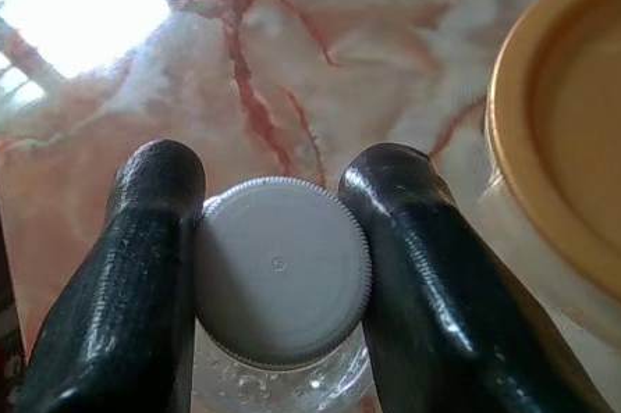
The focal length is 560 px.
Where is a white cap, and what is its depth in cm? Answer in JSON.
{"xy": [284, 276], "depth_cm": 8.2}
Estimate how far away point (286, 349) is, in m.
0.079
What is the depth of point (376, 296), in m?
0.081
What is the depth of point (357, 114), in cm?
23.4
